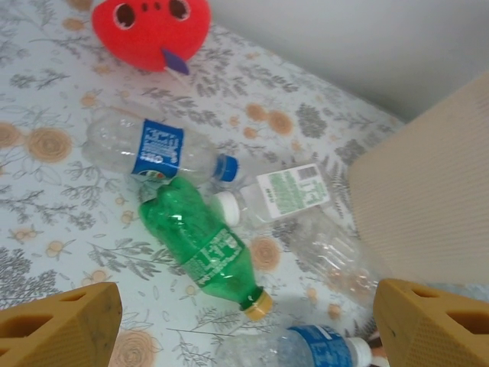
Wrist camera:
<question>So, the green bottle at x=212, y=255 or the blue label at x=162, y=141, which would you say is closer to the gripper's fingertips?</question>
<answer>green bottle</answer>
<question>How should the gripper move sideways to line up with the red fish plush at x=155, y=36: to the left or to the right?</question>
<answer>left</answer>
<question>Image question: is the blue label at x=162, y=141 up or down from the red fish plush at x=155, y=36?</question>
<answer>down</answer>
